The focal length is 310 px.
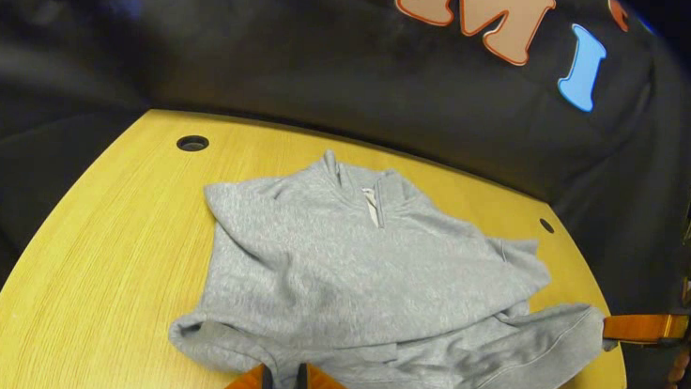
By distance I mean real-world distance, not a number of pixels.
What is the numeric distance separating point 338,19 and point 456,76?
0.740 ft

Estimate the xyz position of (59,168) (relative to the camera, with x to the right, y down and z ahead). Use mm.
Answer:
(-525, -90, 376)

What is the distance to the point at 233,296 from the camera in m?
0.231

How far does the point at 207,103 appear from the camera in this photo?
489 millimetres

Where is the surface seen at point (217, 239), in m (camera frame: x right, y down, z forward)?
(-0.129, 0.049, 0.279)

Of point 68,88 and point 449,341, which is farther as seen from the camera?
point 68,88

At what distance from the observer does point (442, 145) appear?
1.962ft

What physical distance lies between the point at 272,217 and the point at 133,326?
0.642 feet

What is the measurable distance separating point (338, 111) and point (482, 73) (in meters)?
0.282

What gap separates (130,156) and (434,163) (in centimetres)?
59.6

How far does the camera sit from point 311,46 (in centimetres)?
42.2

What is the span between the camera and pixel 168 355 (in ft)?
0.603

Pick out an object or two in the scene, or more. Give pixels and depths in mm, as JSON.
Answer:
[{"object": "wooden table", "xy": [92, 324], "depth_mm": 172}, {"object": "grey sweatshirt", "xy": [363, 277], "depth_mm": 289}]

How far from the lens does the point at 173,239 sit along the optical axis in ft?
0.936

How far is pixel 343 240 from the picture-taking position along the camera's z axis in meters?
0.332

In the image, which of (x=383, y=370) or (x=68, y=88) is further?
(x=68, y=88)

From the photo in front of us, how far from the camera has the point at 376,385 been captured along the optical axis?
0.627 ft

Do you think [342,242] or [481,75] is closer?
[342,242]
